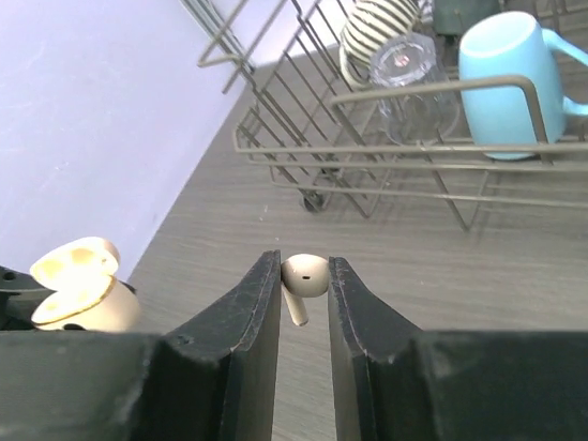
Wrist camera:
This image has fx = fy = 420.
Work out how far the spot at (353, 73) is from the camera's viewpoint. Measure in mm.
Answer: approx. 529 mm
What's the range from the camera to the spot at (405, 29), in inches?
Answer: approx. 19.2 in
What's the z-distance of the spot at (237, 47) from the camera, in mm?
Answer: approx. 937 mm
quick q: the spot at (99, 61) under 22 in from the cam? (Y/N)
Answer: N
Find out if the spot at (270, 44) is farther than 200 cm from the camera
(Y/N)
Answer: N
